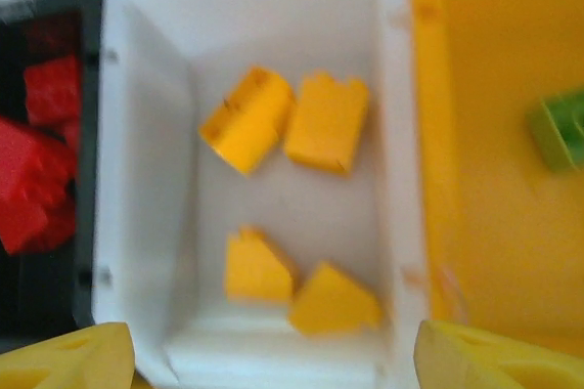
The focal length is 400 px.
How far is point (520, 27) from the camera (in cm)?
19.5
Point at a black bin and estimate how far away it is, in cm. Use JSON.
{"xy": [5, 282], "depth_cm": 24.3}
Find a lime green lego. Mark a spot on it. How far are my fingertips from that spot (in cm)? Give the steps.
Where the fingertips would meet: at (272, 342), depth ≈ 9.3 cm
Lime green lego: at (568, 128), depth ≈ 17.3 cm
Ahead = object depth − fingertip depth = 17.3 − 9.3 = 8.0 cm
Right of the fingertips ≈ 13.0 cm
Down from the fingertips ≈ -6.2 cm
Distance = √(ahead² + right² + down²) = √(8.0² + 13.0² + (-6.2)²) = 16.5 cm
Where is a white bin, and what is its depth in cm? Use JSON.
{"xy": [148, 200], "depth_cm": 17.8}
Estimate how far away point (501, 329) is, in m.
0.187
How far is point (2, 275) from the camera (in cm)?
24.1
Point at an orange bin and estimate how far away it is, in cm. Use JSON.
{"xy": [496, 148], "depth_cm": 19.5}
